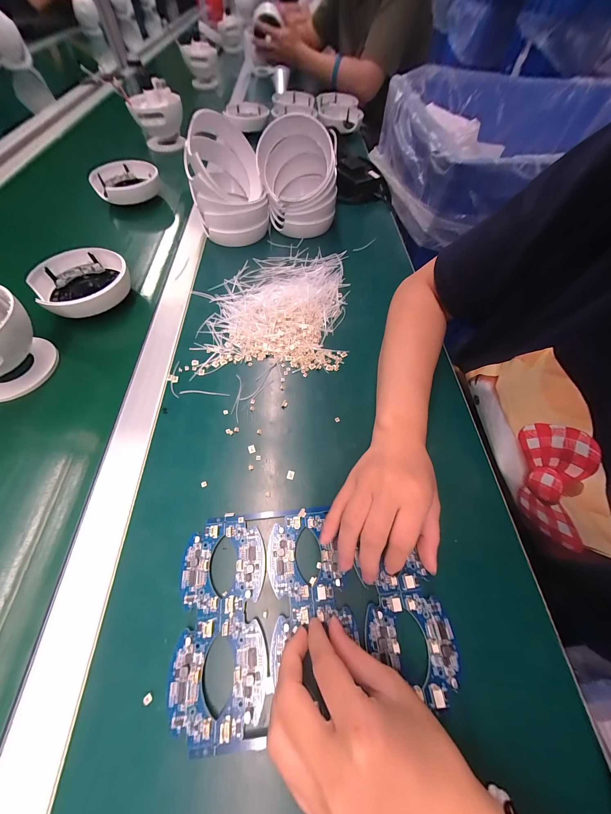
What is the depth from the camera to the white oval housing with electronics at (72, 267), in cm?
35.0
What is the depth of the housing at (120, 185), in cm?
48.5
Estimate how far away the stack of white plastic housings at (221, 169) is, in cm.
40.4
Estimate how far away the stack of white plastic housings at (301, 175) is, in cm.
42.2
